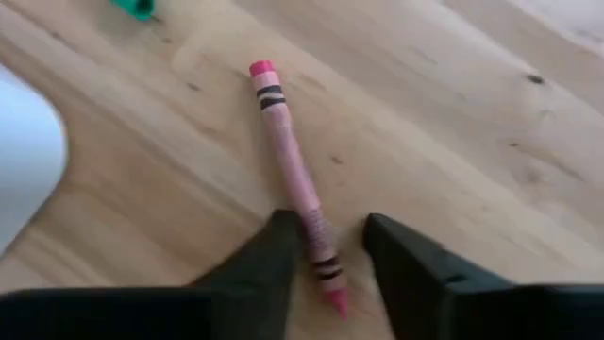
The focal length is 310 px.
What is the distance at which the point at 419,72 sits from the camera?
0.099 metres

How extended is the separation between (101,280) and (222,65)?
76 millimetres

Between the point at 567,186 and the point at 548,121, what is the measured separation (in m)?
0.023

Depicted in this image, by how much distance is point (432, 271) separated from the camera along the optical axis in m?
0.064

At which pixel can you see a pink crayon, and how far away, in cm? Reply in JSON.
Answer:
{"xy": [293, 161], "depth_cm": 9.5}

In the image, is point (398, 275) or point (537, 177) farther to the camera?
point (537, 177)

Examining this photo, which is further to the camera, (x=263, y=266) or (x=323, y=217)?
(x=323, y=217)

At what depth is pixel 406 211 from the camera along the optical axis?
0.100m

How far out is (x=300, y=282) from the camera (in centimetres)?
9.8

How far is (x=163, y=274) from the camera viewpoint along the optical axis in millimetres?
95

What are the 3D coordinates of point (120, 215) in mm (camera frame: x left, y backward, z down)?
(58, -94, 14)

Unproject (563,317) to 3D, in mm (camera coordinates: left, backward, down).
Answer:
(-30, -35, 17)

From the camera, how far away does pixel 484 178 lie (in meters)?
0.101

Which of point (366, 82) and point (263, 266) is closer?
point (263, 266)

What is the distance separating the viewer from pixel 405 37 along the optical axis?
0.098 m

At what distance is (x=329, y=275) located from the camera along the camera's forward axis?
96 mm

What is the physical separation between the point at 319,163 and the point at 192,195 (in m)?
0.041

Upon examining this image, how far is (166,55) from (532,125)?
12.1cm
